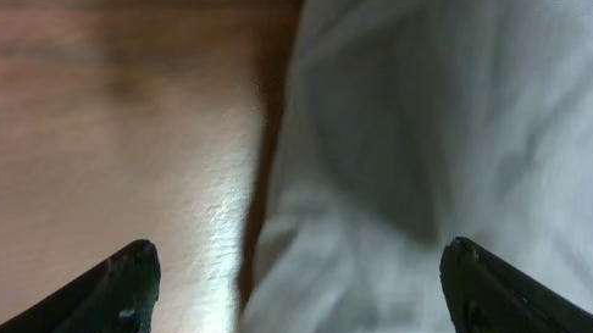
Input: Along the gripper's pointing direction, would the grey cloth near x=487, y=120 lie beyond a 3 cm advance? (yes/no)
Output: Yes
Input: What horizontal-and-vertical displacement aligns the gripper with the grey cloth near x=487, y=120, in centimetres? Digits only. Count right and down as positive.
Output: [7.6, -0.2]
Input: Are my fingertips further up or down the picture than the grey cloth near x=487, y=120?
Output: Down
